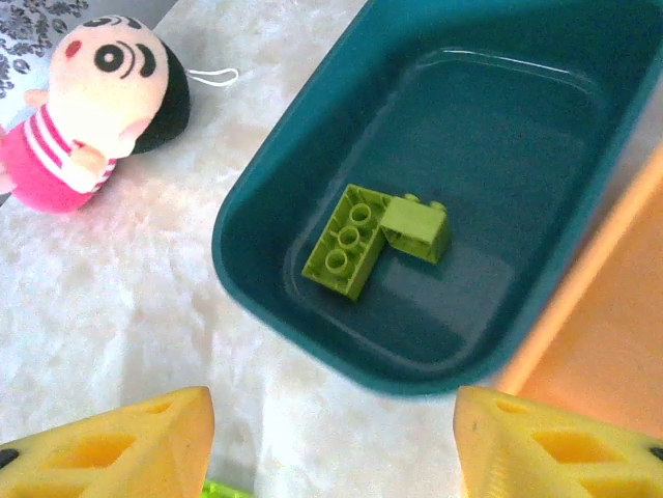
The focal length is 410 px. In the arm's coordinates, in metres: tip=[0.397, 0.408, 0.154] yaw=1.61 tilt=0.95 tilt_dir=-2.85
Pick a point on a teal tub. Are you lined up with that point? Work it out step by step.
Teal tub: at (272, 284)
Going straight down, the gripper lands at: (421, 433)
Gap right in the picture ≈ -0.079 m
Gap up in the picture ≈ 0.084 m
Picture right, in the arm's axes = (cos(yaw), sin(yaw)) = (cos(1.61), sin(1.61)) = (-0.039, 0.999)
Picture up, in the arm's axes = (-sin(yaw), cos(yaw)) = (-0.999, -0.039)
Move = gap right × picture right + gap up × picture up = -0.079 × (-0.039, 0.999) + 0.084 × (-0.999, -0.039) = (-0.081, -0.082) m
Goal = tip + move = (0.397, 0.408) + (-0.081, -0.082) = (0.316, 0.326) m
Length of the move = √((-0.081)² + (-0.082)²) = 0.115 m
Lined up (within 0.02 m)? 0.115 ≥ 0.02, so no
